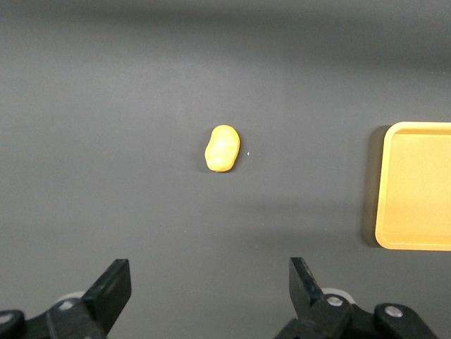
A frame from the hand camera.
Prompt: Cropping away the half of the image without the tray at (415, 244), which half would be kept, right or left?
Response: right

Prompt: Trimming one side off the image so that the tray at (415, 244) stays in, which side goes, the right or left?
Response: left

